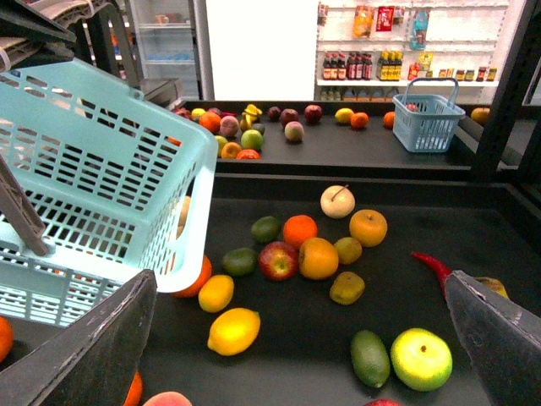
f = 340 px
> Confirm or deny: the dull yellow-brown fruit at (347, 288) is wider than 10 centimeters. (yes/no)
No.
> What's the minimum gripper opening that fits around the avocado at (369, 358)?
Approx. 5.5 centimeters.
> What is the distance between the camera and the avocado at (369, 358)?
Approx. 49.7 centimeters.
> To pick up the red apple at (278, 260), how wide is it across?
Approx. 7.8 centimeters.
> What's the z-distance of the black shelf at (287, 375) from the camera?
Approx. 52.0 centimeters.
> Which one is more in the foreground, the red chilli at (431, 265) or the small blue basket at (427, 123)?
The red chilli.
